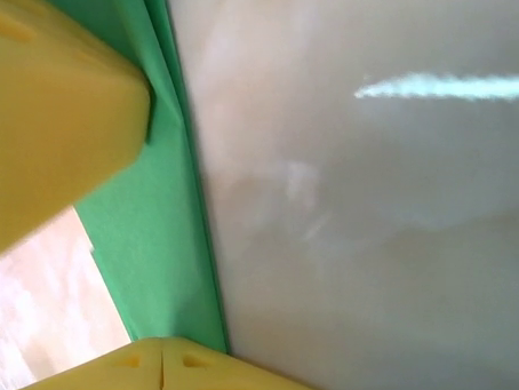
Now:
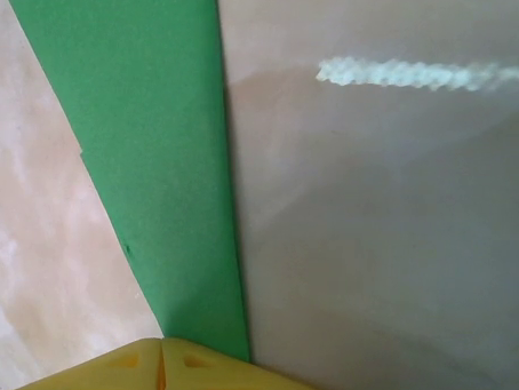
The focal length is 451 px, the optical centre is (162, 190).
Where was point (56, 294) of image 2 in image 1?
[63, 341]
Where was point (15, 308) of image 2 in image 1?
[30, 350]
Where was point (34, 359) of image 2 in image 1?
out of view
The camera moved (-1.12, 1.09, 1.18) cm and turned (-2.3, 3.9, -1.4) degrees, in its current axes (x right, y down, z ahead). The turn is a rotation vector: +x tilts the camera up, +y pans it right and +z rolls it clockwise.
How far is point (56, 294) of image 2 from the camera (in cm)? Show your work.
Match in image 1: (63, 341)
Lens distortion: small
Corrected for the turn = (63, 341) rotated by (2.3, -3.9, 1.4) degrees = (28, 321)
Parallax in x = 28 - 56 = -28 px
Pixels from centre = 28 - 162 = -134 px
Depth = (focal length × move right - pixels from centre × move ahead) / parallax = (451 × (-1.12) - (-134) × 1.18) / (-28) = (-505.12 - (-158.12)) / (-28) = -347 / (-28) = 12.4 cm
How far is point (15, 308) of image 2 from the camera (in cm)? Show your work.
Match in image 1: (30, 350)
Lens distortion: small
Corrected for the turn = (30, 350) rotated by (2.3, -3.9, 1.4) degrees = (-6, 330)
Parallax in y = 330 - 308 = 22 px
Pixels from centre = 330 - 190 = 140 px
Depth = (focal length × move down - pixels from centre × move ahead) / parallax = (451 × 1.09 - 140 × 1.18) / 22 = (491.59 - 165.2) / 22 = 326.39 / 22 = 14.8 cm
